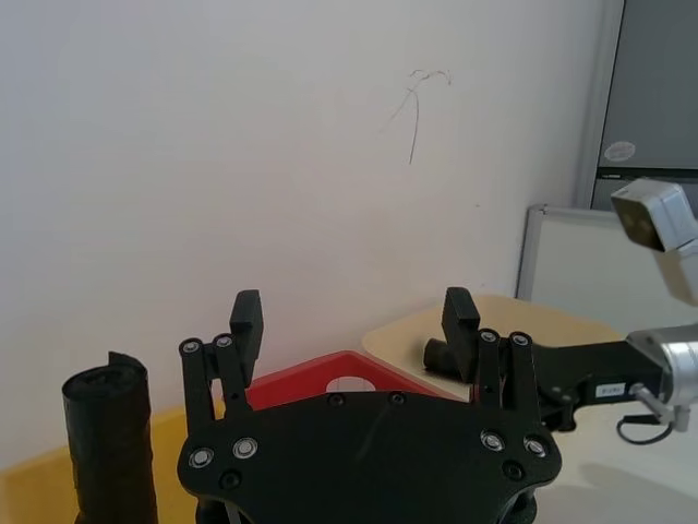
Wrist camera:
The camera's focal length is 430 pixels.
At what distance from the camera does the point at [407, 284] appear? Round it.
74 cm or so.
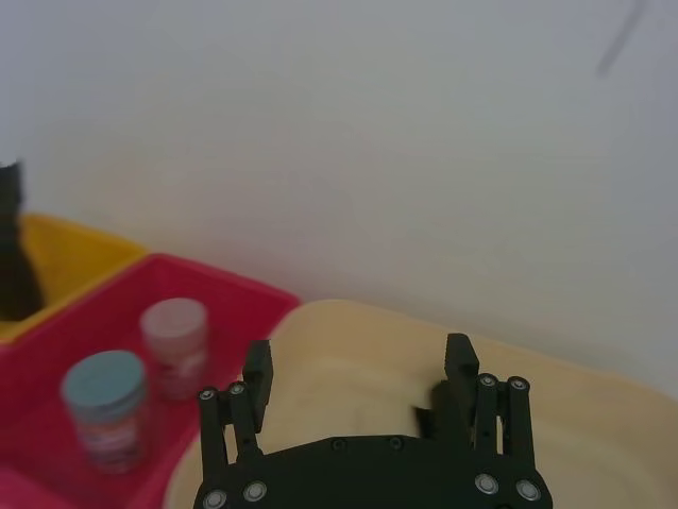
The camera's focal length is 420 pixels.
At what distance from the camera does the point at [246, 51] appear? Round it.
37 cm or so.
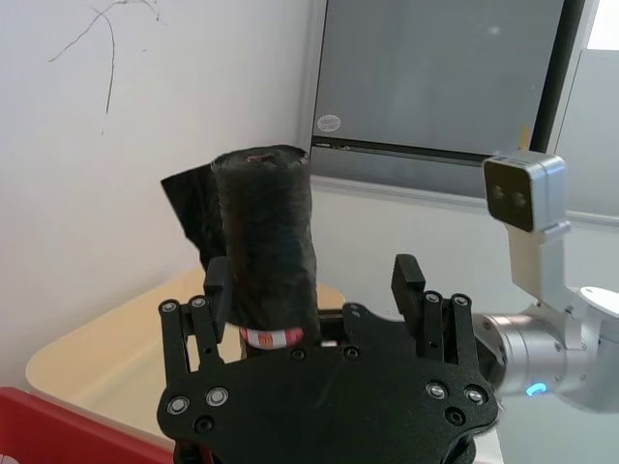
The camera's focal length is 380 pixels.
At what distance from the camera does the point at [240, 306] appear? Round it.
17 cm or so.
